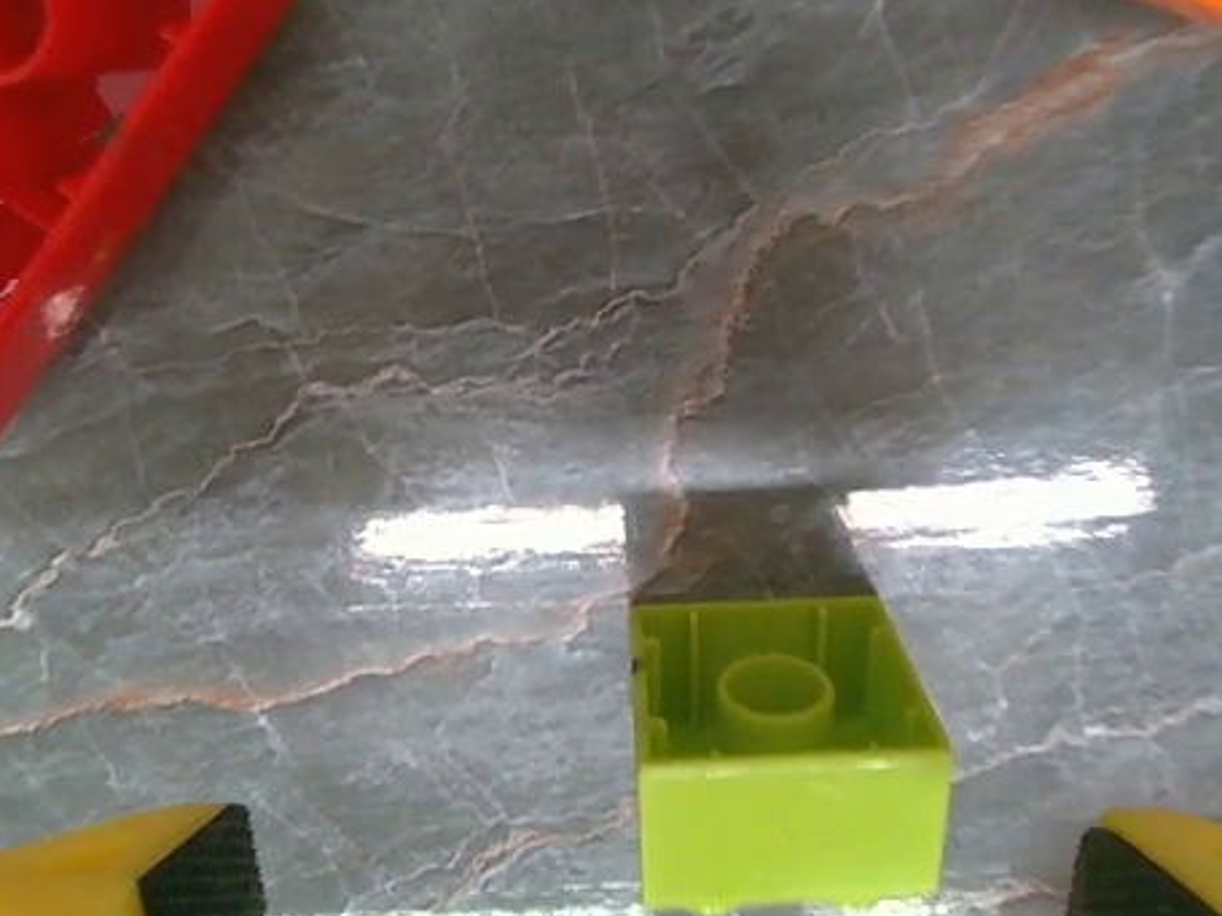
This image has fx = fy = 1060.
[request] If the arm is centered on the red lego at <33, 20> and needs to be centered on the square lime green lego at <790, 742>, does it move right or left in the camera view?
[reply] Right
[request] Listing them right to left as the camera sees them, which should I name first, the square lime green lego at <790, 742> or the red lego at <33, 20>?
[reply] The square lime green lego
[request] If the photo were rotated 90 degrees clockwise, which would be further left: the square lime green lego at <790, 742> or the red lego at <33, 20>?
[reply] The square lime green lego
